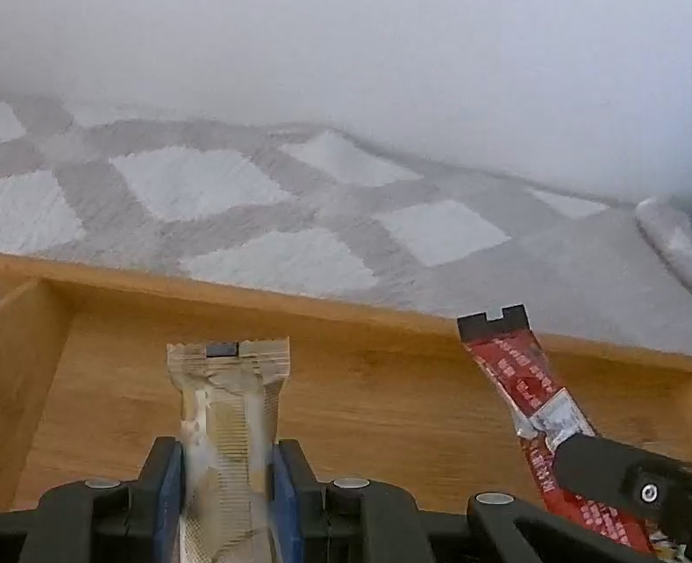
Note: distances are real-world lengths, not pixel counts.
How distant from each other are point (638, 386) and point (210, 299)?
21.7cm

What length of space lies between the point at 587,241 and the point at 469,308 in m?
0.16

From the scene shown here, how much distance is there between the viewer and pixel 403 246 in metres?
0.38

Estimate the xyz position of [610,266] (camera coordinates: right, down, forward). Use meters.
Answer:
(0.188, -0.011, 0.436)

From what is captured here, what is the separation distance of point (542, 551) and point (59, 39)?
478 mm

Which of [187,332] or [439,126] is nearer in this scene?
[187,332]

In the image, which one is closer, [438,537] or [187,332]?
[438,537]

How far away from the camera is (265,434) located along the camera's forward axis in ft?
0.42

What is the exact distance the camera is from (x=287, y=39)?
1.486 ft

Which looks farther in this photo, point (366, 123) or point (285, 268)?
point (366, 123)

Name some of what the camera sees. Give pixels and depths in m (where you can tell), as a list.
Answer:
- red stick [525, 393]: 0.224 m
- beige clear-wrapped snack bar [231, 436]
- wooden tray [376, 322]: 0.278 m

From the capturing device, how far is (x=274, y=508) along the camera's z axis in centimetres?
11.9

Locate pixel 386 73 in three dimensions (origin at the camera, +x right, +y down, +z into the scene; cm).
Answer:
(3.3, -15.5, 47.5)

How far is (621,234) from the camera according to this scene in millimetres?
481

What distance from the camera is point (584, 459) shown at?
0.20m

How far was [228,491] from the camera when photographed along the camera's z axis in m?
0.12

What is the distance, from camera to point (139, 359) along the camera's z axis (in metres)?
0.25

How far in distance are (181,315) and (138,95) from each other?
0.28 meters
